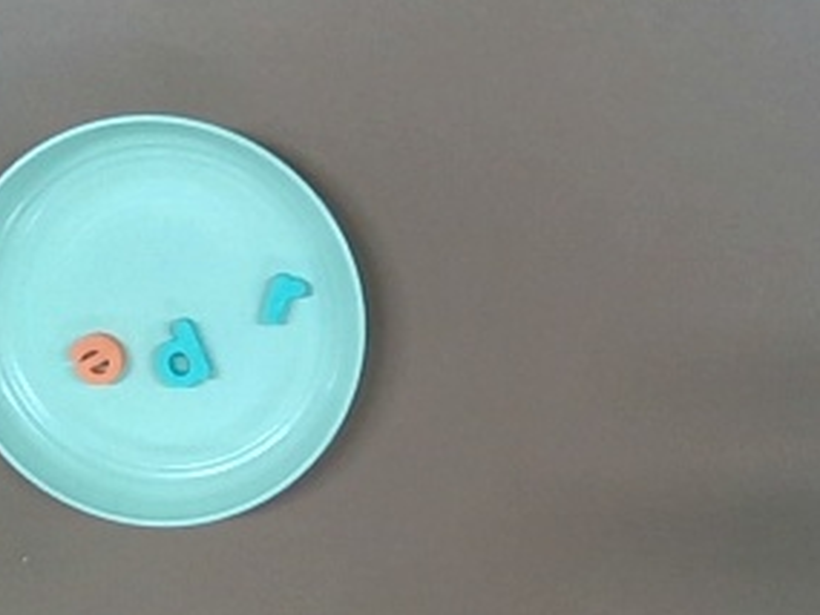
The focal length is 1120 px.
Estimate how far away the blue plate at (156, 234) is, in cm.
54.6
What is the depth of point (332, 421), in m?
0.533
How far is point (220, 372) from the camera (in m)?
0.550
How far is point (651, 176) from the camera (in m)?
0.529
